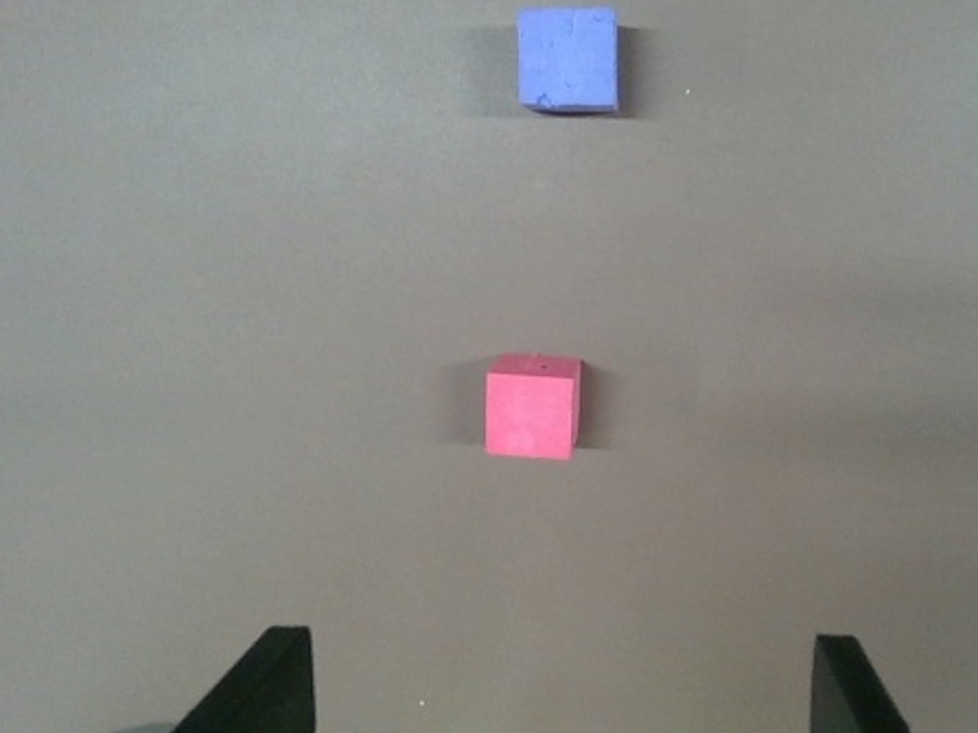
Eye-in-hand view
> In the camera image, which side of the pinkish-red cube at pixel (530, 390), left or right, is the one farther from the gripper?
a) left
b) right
a
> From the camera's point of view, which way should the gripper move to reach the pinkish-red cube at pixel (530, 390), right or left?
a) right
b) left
b
